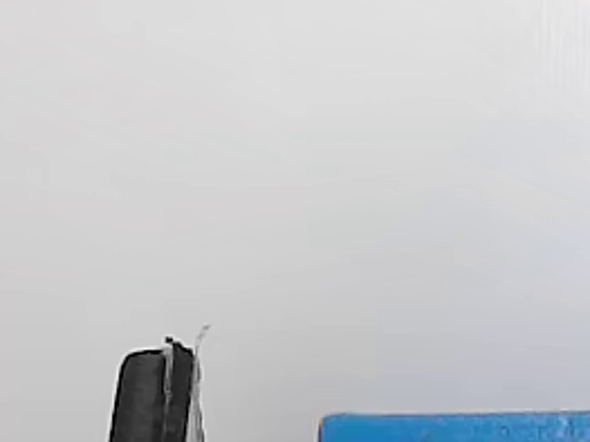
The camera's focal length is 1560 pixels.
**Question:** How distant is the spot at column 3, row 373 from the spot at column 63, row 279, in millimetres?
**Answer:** Estimated: 14 mm.

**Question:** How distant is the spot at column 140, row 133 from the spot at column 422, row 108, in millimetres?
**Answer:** Estimated: 34 mm.

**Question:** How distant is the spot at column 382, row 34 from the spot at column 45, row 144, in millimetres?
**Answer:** Estimated: 43 mm.

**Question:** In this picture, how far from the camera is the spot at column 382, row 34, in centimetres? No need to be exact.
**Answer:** 18 cm, roughly.

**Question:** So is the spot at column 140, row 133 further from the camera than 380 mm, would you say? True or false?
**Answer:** false

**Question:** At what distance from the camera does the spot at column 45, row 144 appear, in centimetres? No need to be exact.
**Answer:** Estimated at 19 cm.

